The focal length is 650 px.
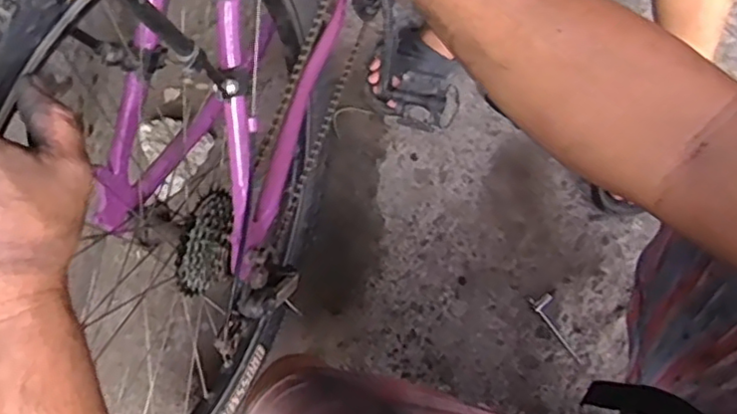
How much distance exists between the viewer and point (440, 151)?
107.8 cm

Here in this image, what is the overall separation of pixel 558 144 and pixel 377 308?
0.572m

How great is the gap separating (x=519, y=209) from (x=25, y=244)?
0.826m

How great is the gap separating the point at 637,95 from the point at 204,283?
0.417 meters

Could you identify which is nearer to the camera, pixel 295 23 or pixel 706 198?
pixel 706 198

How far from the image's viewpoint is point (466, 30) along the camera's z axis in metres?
0.434

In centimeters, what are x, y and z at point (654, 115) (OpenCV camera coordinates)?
(17.3, -5.5, 39.4)

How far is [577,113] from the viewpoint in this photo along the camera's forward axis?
413 millimetres

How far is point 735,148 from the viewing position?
36.7 centimetres

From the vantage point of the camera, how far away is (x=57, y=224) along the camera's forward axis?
33.0cm

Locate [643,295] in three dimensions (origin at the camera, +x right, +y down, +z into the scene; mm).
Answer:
(298, 95, 704)

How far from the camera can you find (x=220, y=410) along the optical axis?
0.828m

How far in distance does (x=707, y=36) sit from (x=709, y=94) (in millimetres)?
585

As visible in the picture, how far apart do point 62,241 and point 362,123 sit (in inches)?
30.85

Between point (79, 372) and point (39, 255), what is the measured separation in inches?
2.42

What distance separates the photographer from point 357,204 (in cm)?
103.4

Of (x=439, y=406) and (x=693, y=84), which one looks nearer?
(x=693, y=84)

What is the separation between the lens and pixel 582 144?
42.1 cm

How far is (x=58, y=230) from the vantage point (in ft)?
1.088

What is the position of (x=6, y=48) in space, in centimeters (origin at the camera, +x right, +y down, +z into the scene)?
(-20.3, -8.9, 36.5)

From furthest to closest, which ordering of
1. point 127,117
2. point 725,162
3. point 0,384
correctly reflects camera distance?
point 127,117
point 725,162
point 0,384

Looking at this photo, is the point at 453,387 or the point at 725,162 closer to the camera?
the point at 725,162

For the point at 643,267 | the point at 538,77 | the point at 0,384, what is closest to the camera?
the point at 0,384
